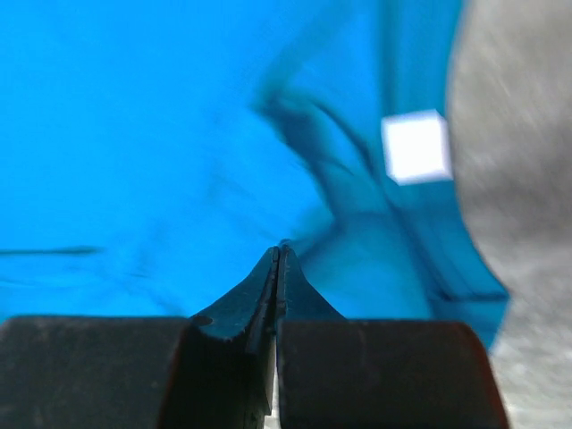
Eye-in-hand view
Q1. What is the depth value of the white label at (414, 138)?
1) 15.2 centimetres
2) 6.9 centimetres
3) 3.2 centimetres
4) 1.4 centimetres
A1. 1)

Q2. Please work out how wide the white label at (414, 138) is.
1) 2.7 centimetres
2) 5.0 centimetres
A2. 1)

